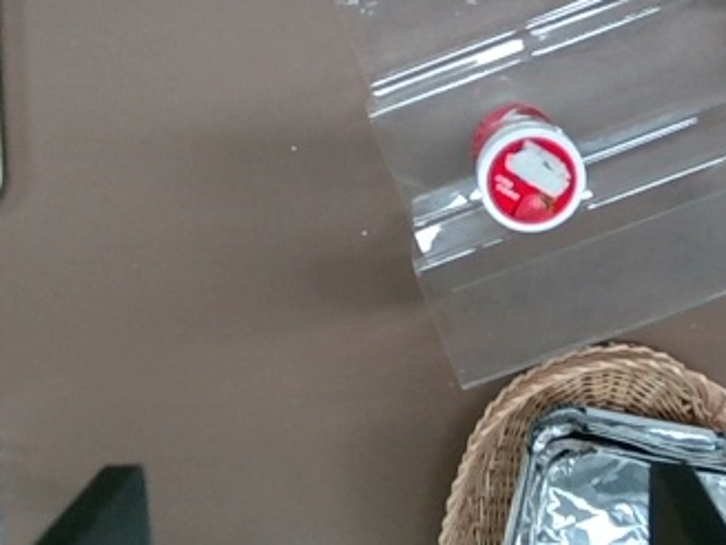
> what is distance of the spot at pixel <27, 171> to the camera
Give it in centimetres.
61.9
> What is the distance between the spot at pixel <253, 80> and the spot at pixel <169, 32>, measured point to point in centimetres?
6.2
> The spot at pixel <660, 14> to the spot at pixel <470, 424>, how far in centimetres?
32.3
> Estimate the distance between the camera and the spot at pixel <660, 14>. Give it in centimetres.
54.0
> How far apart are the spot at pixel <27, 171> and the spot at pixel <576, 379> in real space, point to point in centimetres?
40.1
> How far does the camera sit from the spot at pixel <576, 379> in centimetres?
61.8
